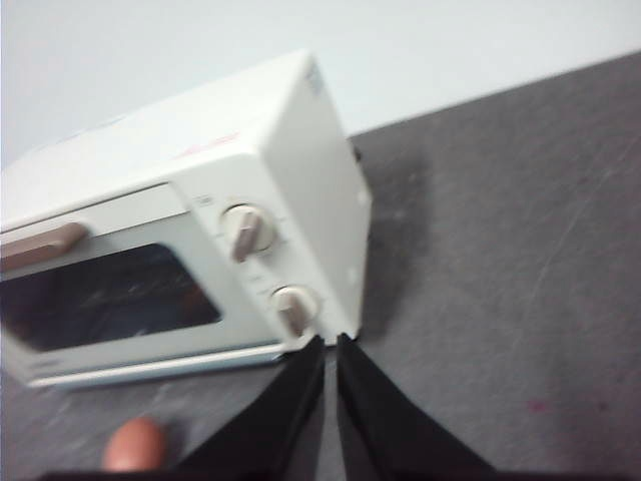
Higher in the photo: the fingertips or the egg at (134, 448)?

In the photo, the fingertips appear higher than the egg at (134, 448).

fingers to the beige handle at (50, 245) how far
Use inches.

The beige handle at (50, 245) is located 9.8 inches from the end effector's fingertips.

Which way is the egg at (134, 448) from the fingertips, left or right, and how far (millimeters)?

Lining my fingers up with the egg at (134, 448) takes a sideways move of 148 millimeters to the left.

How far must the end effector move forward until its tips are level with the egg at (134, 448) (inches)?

Ignoring sideways offset, the egg at (134, 448) is ahead of the fingertips along the approach axis by 6.3 inches.

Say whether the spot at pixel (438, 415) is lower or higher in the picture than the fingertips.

The spot at pixel (438, 415) is lower in the picture.

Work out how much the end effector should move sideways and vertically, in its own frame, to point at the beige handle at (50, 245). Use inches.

To line the gripper up with the beige handle at (50, 245) in its own frame, it should move 7.1 inches to the left and 1.5 inches down.

